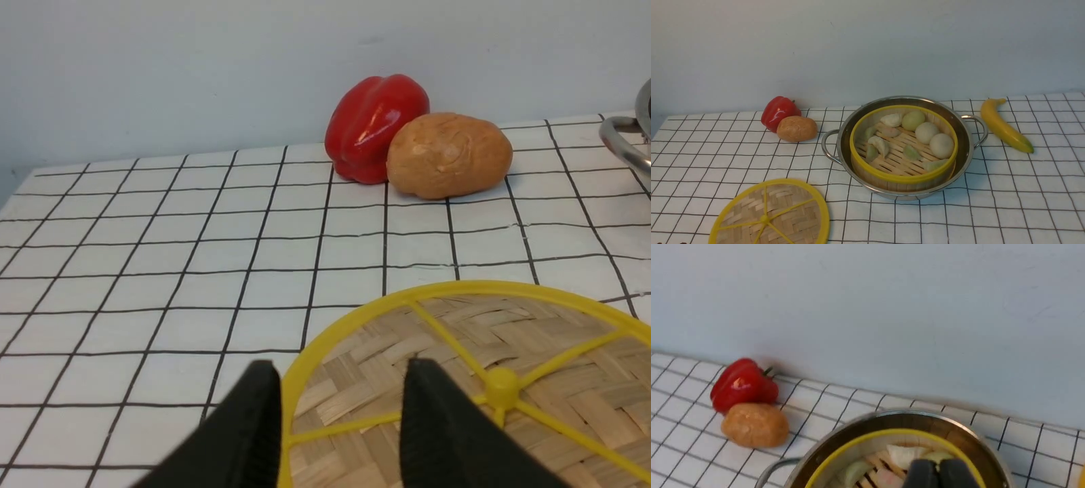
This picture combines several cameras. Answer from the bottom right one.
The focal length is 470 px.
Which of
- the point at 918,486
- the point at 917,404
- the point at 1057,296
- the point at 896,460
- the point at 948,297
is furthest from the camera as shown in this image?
the point at 917,404

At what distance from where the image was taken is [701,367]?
0.862 metres

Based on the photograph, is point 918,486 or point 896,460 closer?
point 918,486

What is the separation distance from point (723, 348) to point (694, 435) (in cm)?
14.3

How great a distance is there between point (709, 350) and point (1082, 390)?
1.939ft

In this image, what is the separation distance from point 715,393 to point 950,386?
0.357 meters

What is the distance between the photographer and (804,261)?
55.6 cm

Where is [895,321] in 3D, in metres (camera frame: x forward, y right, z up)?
(0.579, 0.034, 0.055)

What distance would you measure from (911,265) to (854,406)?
28.8 cm

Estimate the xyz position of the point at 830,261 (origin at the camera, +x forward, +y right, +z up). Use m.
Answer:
(0.539, -0.041, 0.117)

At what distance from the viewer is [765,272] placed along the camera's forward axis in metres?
0.597

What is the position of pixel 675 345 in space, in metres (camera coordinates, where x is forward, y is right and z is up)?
(0.846, -0.325, 0.034)

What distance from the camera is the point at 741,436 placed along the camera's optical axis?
2.240 ft

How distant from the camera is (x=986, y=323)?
1.720 feet

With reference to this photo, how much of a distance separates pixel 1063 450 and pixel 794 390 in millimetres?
425

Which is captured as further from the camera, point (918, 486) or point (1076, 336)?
point (1076, 336)

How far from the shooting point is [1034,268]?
44.5 centimetres

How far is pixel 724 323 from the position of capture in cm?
73.3

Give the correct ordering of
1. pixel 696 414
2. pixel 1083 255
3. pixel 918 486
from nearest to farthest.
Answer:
1. pixel 918 486
2. pixel 1083 255
3. pixel 696 414

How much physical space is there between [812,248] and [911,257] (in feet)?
0.378

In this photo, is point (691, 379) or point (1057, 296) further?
point (691, 379)

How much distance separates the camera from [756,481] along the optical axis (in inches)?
26.72

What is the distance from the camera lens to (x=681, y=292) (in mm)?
701
